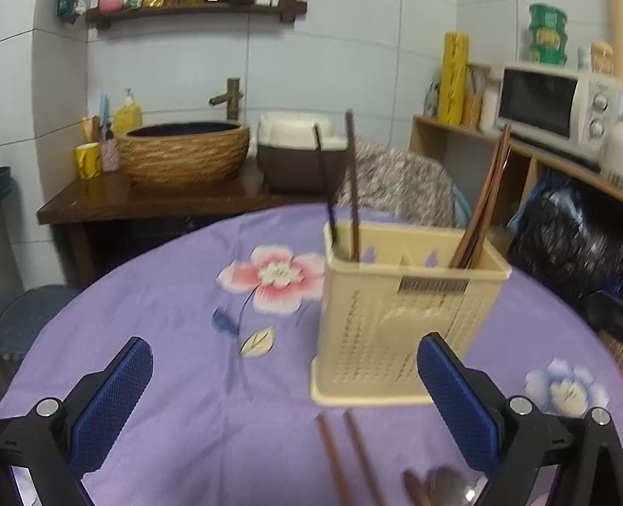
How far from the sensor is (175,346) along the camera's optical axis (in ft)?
1.059

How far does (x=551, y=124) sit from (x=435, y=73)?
0.644m

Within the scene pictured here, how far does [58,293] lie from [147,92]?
0.736 metres

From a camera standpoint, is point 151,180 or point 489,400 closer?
point 489,400

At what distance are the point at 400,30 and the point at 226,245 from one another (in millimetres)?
1151

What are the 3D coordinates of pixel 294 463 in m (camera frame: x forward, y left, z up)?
(0.227, 0.011, -0.171)

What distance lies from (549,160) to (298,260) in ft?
2.361

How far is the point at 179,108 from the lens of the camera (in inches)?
40.01

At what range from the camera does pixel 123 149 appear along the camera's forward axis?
70.3 centimetres

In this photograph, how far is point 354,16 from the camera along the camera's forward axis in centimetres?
100.7

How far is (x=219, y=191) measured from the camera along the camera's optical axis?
0.791 meters

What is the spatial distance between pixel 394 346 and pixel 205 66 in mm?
1109

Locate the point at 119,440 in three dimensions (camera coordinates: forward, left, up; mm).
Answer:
(212, 159, -163)

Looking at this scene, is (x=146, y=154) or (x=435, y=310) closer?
(x=435, y=310)

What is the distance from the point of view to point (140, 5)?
0.722 m

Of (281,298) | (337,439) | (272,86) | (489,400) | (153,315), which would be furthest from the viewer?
(272,86)

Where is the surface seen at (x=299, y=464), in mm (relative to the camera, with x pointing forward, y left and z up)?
(227, 6, -171)

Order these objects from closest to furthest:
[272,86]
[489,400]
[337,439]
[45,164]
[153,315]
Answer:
[489,400] < [337,439] < [153,315] < [45,164] < [272,86]

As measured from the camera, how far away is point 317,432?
0.842 ft

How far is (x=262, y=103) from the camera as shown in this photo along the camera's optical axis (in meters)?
1.092

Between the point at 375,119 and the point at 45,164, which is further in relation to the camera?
the point at 375,119

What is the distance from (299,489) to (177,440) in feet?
0.356

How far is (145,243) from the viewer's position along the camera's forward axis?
1038 mm
